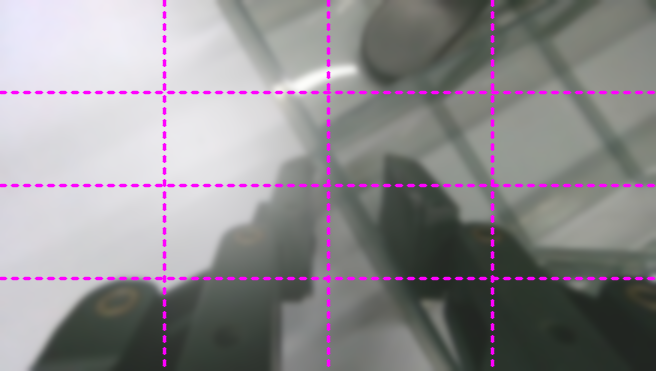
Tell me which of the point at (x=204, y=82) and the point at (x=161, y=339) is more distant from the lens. the point at (x=204, y=82)
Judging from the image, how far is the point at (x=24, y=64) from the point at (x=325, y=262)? 4.7 in
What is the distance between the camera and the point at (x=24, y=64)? 4.4 in
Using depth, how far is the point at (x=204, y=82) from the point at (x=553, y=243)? 5.2 in
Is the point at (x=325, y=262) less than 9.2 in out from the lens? yes
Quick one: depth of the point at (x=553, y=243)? 4.5 in
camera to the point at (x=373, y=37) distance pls 4.3 in
